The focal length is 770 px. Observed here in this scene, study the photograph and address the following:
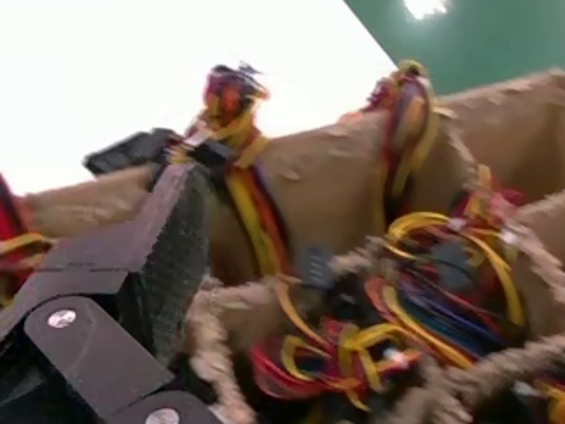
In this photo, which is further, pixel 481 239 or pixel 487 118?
pixel 487 118

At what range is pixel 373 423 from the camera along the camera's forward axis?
34.4 centimetres

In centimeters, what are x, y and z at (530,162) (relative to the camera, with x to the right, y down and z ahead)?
(17.5, -3.5, 51.7)

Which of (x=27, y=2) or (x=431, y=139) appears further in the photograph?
(x=27, y=2)

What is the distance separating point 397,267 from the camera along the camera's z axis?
15.21 inches

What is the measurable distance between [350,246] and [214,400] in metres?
0.172

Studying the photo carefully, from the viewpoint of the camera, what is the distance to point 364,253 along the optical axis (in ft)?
1.321

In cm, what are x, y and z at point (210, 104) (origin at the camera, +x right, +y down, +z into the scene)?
(-3.5, -5.6, 39.7)

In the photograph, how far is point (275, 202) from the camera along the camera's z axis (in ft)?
1.468

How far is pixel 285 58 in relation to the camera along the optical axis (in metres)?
0.959

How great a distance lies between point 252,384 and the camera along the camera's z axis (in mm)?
401

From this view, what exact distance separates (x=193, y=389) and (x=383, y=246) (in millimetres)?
115

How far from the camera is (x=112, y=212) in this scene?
16.45 inches

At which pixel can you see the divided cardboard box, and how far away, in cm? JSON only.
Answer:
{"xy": [560, 111], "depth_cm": 49.4}

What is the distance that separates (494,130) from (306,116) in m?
0.415

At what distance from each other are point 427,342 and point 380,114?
16.3 cm

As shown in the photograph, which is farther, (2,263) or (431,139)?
(431,139)

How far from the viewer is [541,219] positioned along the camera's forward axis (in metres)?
0.432
